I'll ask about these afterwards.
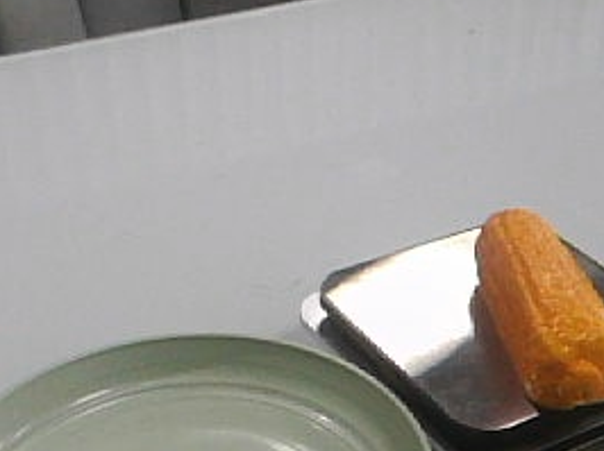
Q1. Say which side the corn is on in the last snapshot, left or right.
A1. right

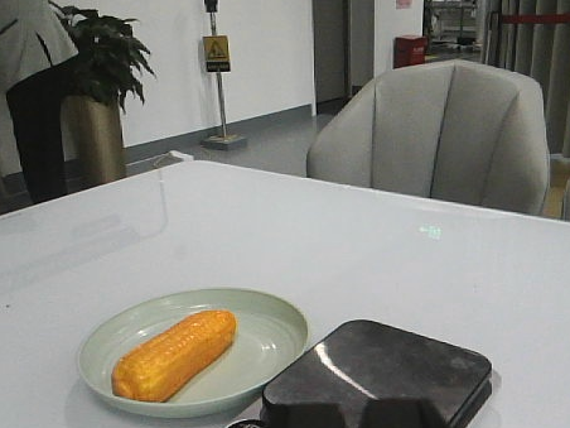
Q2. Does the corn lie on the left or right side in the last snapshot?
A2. left

